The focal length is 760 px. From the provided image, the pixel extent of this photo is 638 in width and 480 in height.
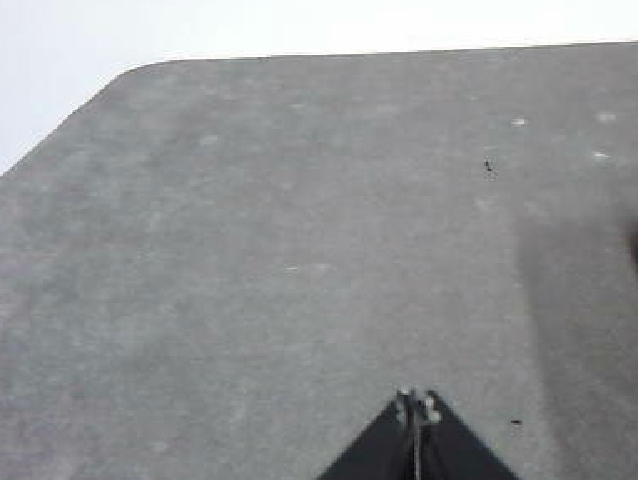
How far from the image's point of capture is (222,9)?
74.7 centimetres

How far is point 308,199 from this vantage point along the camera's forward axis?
0.48 m

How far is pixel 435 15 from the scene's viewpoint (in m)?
0.72

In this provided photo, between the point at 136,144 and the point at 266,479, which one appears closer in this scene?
the point at 266,479

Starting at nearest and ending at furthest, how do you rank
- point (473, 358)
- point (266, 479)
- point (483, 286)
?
1. point (266, 479)
2. point (473, 358)
3. point (483, 286)

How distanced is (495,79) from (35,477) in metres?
0.49

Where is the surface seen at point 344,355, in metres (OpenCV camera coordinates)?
(0.012, 0.052, 0.340)

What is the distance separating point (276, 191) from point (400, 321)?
0.557ft

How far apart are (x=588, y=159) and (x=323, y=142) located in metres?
0.19

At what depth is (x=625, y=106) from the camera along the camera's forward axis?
1.854 ft

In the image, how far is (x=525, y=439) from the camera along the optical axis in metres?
0.28

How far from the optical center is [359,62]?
0.73 meters

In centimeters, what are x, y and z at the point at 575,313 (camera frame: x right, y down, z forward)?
(12.1, 3.5, 34.6)

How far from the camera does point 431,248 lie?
0.41 meters

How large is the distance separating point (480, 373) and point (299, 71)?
47.2 centimetres

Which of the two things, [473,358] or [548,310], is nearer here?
[473,358]

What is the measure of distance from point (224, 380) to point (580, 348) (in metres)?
0.16

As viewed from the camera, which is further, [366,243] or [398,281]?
[366,243]

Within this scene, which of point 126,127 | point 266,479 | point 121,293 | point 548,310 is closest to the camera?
point 266,479

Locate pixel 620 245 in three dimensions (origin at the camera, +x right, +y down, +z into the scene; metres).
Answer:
(0.162, 0.002, 0.393)

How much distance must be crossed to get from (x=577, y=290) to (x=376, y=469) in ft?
0.95

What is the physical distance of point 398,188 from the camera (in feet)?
1.58

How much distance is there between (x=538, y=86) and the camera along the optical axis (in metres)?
0.63
